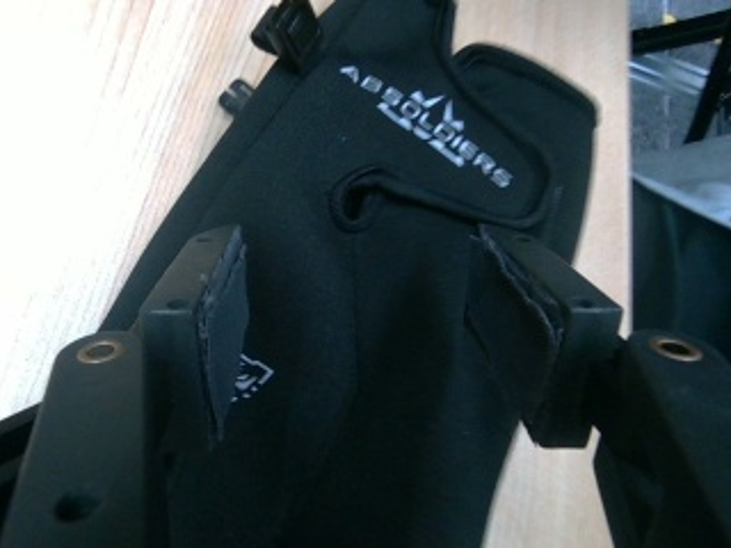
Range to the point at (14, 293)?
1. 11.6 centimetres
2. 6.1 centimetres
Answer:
1. 11.6 centimetres
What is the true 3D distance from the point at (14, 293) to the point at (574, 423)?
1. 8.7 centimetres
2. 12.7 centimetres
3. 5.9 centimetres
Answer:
2. 12.7 centimetres
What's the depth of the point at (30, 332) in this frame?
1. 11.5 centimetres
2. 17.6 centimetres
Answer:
1. 11.5 centimetres
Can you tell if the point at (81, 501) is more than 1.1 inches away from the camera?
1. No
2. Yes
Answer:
2. Yes
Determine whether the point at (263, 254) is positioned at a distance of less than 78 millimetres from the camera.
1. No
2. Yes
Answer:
1. No
